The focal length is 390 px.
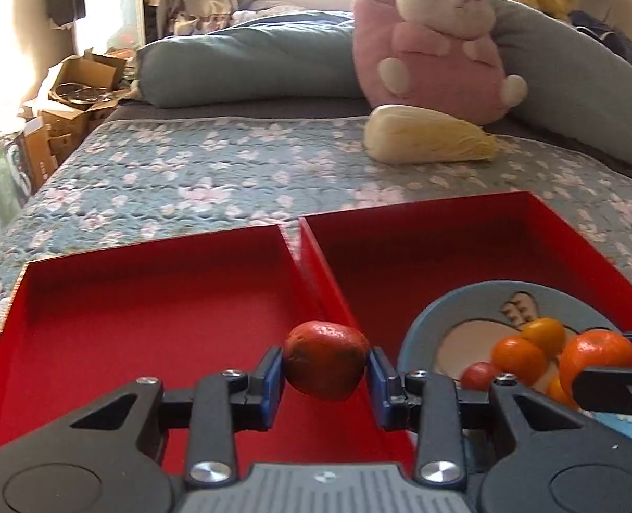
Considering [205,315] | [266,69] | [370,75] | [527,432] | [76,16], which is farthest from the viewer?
[76,16]

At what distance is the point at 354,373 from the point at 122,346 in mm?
194

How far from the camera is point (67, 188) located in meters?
0.439

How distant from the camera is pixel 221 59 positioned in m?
0.661

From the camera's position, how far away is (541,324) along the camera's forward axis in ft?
0.804

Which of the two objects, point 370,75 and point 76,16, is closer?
point 370,75

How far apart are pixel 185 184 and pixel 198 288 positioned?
194 mm

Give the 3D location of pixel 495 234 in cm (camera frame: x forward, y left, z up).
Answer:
(35.0, -17.4, 2.2)

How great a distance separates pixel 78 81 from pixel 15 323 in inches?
78.40

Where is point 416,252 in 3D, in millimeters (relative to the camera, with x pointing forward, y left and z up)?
(333, -88, 4)

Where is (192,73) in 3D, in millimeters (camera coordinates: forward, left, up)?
(660, 238, 350)

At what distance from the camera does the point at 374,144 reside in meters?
0.514

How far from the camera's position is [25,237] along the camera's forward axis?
35.3 cm

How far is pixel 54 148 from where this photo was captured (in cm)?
147.5

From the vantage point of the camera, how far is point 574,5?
3.959 ft

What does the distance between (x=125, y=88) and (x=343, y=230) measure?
1970mm

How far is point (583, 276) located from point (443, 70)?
45.0 centimetres

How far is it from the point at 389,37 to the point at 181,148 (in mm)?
398

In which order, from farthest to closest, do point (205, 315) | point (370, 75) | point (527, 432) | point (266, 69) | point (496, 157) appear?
1. point (266, 69)
2. point (370, 75)
3. point (496, 157)
4. point (205, 315)
5. point (527, 432)

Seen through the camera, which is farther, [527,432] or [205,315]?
[205,315]

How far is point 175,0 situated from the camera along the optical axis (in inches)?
70.27

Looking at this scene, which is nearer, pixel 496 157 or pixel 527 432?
pixel 527 432

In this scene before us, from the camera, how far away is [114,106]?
156.9 centimetres
